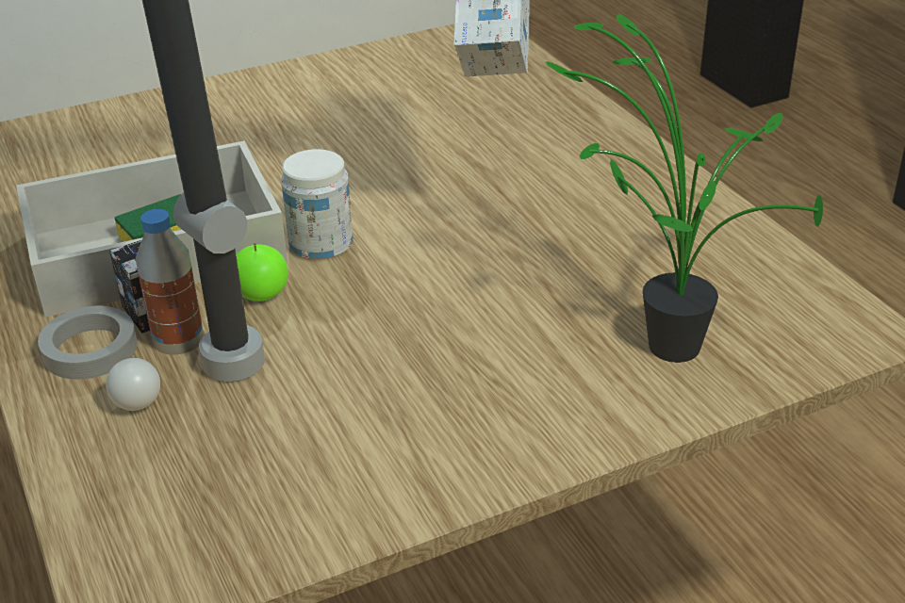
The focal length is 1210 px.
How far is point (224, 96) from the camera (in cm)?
192.7
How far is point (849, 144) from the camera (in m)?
3.349
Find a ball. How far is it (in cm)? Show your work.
Location: (133, 383)
Edges: (106, 384), (159, 384)
Apparent span = 159 - 106 = 53 px
Real span ≈ 5.4 cm
Distance = focal length × real span / apparent span = 1210 × 5.4 / 53 = 123.3 cm
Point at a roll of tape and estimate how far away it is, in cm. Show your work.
Location: (90, 360)
Edges: (40, 354), (133, 331)
Apparent span = √((133 - 40)² + (354 - 331)²) = 96 px
Real span ≈ 10.4 cm
Distance = focal length × real span / apparent span = 1210 × 10.4 / 96 = 131.1 cm
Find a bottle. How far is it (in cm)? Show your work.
Location: (168, 286)
Edges: (141, 286), (192, 276)
Apparent span = √((192 - 141)² + (286 - 276)²) = 52 px
Real span ≈ 5.6 cm
Distance = focal length × real span / apparent span = 1210 × 5.6 / 52 = 130.3 cm
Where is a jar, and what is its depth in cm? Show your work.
Location: (317, 203)
Edges: (311, 150), (323, 258)
Apparent span = √((323 - 311)² + (258 - 150)²) = 109 px
Real span ≈ 13.6 cm
Distance = focal length × real span / apparent span = 1210 × 13.6 / 109 = 151.0 cm
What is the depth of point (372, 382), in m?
1.344
